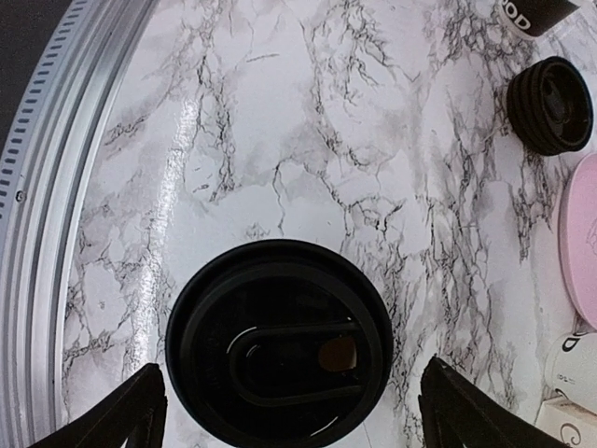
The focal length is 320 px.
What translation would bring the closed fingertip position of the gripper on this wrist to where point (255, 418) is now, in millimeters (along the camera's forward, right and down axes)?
(7, -14, 19)

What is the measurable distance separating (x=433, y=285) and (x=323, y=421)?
0.546ft

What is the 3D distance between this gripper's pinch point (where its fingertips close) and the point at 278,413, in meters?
0.019

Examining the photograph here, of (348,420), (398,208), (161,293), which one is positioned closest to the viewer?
(348,420)

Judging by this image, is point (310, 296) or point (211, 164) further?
point (211, 164)

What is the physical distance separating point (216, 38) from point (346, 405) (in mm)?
287

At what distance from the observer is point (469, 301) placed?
9.15 inches

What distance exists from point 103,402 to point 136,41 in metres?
0.300

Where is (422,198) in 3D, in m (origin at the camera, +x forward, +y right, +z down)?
(0.241, 0.104, -0.019)

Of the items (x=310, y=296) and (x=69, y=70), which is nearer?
(x=310, y=296)

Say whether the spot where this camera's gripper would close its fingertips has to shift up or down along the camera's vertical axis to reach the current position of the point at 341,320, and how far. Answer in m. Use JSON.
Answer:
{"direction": "up", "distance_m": 0.018}

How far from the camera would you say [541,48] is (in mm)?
285

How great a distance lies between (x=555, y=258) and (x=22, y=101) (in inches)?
22.12

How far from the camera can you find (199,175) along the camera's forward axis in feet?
0.763

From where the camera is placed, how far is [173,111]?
0.782 ft

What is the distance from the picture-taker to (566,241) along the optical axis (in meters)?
0.240

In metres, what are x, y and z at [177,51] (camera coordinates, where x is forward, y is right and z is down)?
(0.247, -0.101, -0.151)

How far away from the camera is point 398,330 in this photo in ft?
0.741

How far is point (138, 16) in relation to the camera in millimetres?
253

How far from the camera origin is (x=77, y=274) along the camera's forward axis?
0.215 metres

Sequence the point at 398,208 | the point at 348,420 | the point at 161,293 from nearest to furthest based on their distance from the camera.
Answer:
the point at 348,420 → the point at 161,293 → the point at 398,208

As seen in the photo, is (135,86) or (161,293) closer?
(161,293)

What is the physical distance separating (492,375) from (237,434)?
0.798 ft

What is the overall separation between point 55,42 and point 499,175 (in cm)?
47.1

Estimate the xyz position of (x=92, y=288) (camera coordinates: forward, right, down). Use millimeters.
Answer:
(215, -155, 52)

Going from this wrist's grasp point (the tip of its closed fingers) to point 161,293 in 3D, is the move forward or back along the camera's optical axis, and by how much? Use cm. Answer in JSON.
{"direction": "forward", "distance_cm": 12.5}

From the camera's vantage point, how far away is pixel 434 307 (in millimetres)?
230
